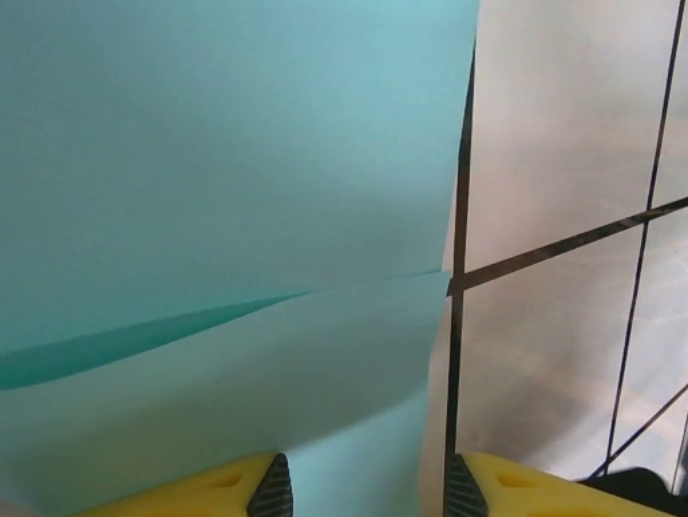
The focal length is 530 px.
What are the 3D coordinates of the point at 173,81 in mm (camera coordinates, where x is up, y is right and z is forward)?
(22, -21, 68)

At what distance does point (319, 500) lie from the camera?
101 mm

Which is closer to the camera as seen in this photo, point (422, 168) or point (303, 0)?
point (303, 0)

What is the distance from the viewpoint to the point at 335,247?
91 mm

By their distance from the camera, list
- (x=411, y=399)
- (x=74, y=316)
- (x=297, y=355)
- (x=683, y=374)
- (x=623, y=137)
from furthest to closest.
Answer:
1. (x=683, y=374)
2. (x=623, y=137)
3. (x=411, y=399)
4. (x=297, y=355)
5. (x=74, y=316)

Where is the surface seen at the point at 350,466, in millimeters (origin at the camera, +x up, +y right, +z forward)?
(-42, 1, 105)

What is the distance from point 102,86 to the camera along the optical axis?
6.3cm

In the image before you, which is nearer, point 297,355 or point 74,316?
point 74,316

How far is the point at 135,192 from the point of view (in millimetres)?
68

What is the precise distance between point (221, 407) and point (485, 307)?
6.8cm

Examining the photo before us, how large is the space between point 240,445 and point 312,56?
0.204 ft

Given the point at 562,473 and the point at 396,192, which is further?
the point at 562,473

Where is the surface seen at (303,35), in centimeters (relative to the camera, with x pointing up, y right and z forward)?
(3.2, -0.6, 7.9)

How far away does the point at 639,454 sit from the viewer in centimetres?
23.0

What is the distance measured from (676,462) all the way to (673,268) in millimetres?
138

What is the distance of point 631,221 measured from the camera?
0.17m

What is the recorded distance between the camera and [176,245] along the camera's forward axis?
7.3cm

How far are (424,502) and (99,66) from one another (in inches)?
4.48

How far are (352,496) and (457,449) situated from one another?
0.115 feet

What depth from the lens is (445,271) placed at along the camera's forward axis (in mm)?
111

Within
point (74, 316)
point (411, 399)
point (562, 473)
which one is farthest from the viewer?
point (562, 473)

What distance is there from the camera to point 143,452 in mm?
75

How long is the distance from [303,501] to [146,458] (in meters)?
0.04
